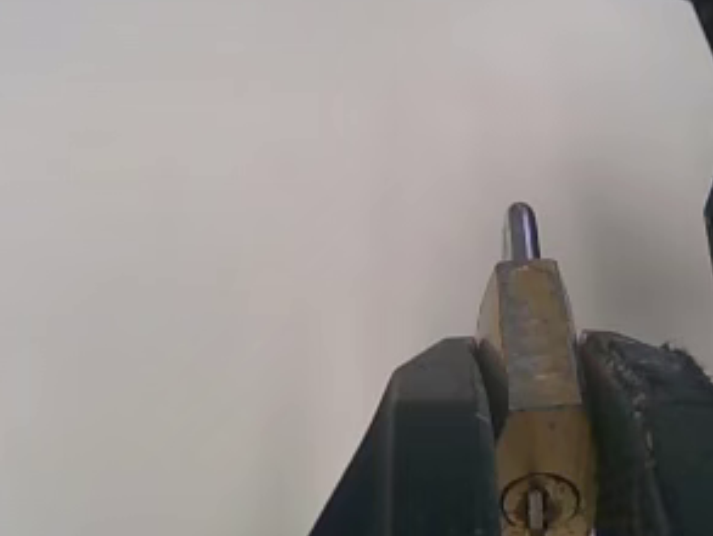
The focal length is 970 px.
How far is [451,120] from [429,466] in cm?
34.0

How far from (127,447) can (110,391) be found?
0.021 metres

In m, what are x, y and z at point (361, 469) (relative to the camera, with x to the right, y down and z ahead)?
(0.000, 0.016, 0.077)

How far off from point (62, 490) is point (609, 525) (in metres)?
0.186

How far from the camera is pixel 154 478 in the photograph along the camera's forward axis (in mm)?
245

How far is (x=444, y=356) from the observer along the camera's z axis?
0.092 metres

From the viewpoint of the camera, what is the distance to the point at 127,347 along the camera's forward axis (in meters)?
0.282

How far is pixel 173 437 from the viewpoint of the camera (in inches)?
10.09

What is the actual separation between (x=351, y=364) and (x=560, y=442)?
7.65 inches

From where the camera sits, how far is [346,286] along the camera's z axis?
310mm

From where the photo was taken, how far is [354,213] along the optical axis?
0.343m

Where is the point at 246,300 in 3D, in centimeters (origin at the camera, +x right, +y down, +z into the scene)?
(-3.3, 1.0, 30.1)

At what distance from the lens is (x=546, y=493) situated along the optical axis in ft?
0.296

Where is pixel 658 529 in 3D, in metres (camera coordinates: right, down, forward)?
(0.021, 0.019, 0.066)

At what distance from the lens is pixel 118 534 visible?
23.2 cm

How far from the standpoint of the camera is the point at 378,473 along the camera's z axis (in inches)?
2.90
